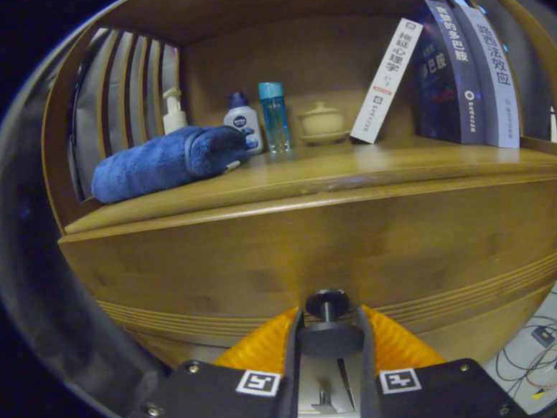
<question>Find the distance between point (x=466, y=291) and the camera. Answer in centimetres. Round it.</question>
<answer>about 11 centimetres</answer>
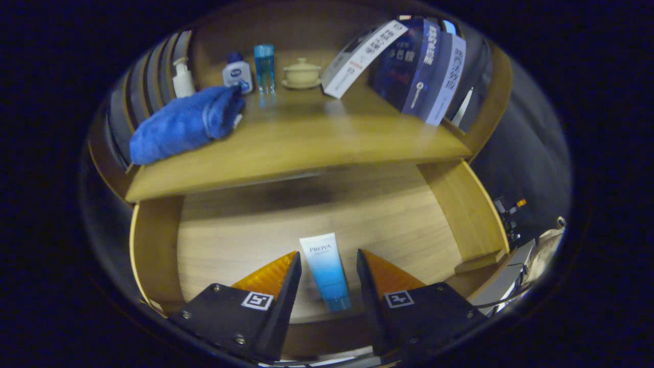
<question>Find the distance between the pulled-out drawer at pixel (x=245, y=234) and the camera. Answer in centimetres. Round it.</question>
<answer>about 21 centimetres</answer>
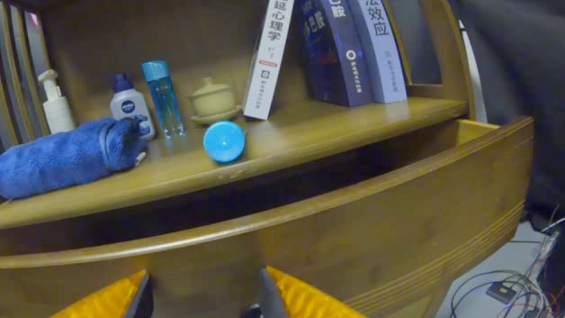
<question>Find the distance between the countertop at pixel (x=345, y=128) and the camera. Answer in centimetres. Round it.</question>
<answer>about 25 centimetres</answer>
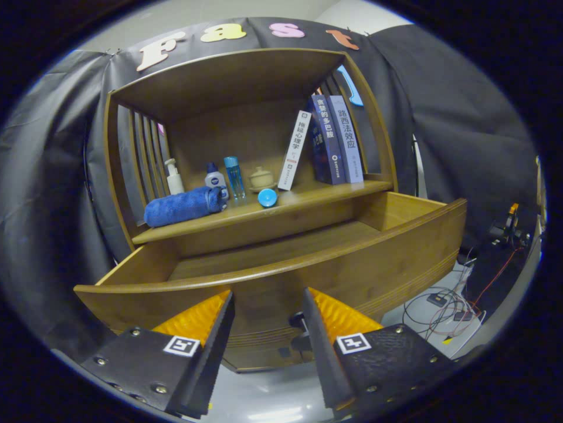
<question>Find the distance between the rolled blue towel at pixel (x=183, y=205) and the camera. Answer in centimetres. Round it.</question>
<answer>about 34 centimetres</answer>
